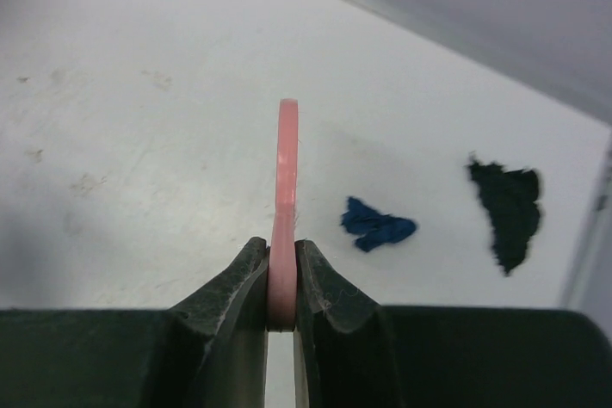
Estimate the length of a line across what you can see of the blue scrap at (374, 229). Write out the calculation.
True size ~ 6.6 cm
Edge pixels: (342, 217), (400, 240)
Size in the image = sqrt((400 - 342)**2 + (240 - 217)**2) = 62 px
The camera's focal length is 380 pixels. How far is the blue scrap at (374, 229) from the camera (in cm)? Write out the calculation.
Distance from the camera = focal length * true size / size in the image = 380 * 6.6 / 62 = 40.5 cm
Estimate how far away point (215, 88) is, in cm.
43.8
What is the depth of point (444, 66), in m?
0.457
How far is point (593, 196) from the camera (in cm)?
43.2
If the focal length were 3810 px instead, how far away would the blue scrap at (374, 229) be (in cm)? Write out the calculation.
Distance from the camera = focal length * true size / size in the image = 3810 * 6.6 / 62 = 405.6 cm
